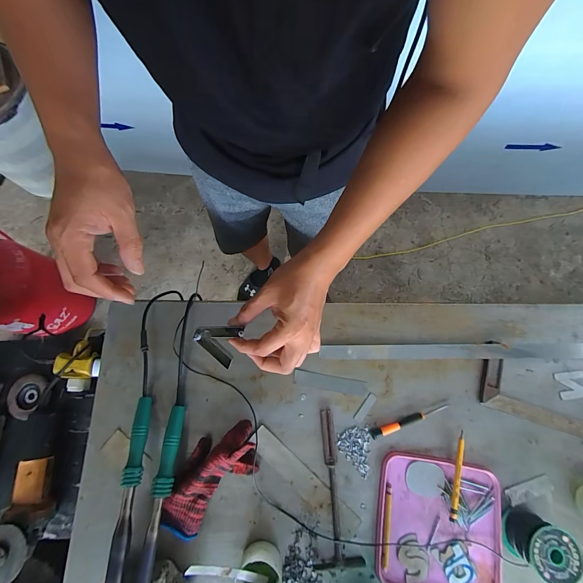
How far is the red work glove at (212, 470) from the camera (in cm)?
47.0
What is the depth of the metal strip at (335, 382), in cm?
52.4
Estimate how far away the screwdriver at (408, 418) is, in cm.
50.1
